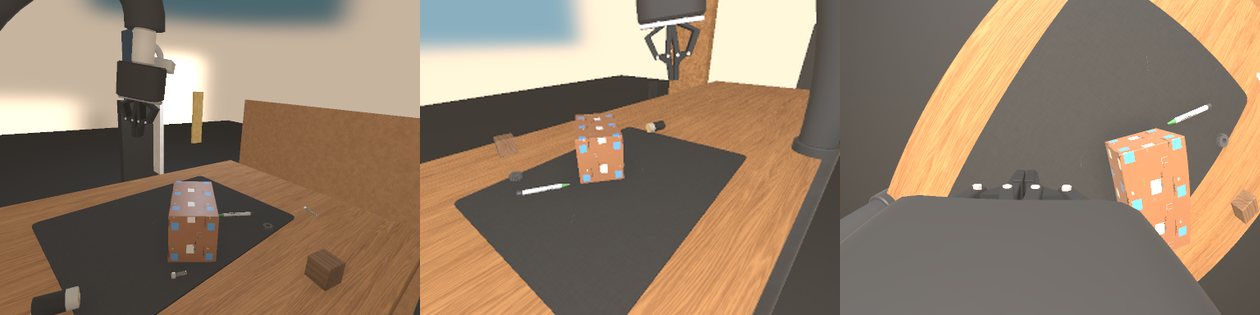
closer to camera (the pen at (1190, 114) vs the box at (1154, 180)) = box
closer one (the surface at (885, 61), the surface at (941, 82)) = surface at (941, 82)
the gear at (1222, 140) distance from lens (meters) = 0.29
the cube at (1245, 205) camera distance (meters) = 0.28
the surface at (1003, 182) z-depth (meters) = 0.33
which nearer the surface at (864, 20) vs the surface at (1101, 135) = surface at (1101, 135)
